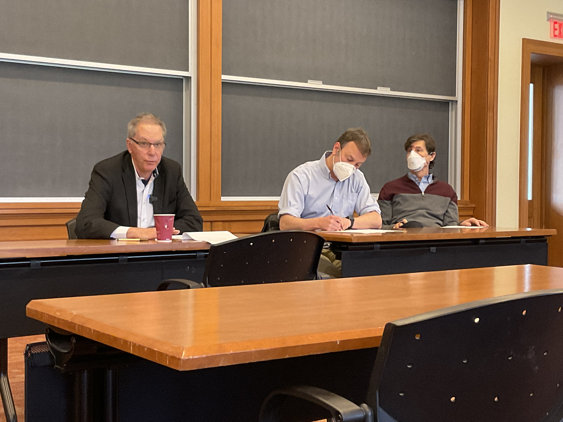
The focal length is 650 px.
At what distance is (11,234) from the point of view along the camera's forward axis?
4.23 metres

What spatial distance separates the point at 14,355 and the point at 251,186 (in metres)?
2.21

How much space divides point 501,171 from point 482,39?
1.24 m

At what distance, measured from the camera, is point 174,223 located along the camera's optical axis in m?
3.22

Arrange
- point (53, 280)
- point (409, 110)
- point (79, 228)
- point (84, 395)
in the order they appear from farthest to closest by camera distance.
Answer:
point (409, 110), point (79, 228), point (53, 280), point (84, 395)

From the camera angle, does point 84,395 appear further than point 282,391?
Yes

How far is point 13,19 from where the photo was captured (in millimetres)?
4215

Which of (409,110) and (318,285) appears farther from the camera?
(409,110)

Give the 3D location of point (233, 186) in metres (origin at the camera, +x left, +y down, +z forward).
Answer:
(0.37, -0.19, 5.06)

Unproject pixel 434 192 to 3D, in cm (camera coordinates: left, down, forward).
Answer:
(-106, -12, 448)

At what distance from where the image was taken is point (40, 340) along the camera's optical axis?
4160mm

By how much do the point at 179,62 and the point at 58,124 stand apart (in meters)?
1.00

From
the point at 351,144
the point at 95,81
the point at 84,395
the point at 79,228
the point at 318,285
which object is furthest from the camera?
the point at 95,81

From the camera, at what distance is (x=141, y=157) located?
122 inches

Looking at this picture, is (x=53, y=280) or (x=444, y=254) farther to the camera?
(x=444, y=254)

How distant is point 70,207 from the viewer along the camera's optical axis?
438 centimetres

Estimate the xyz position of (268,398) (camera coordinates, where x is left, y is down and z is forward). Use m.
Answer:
(0.02, 0.30, 1.04)

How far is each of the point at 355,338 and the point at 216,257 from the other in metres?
1.09

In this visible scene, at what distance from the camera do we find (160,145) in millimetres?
3133

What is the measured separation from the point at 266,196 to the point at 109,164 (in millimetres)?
2201

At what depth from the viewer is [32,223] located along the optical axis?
4285 millimetres

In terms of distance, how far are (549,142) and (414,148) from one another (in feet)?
10.1

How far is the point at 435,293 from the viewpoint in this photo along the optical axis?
154cm
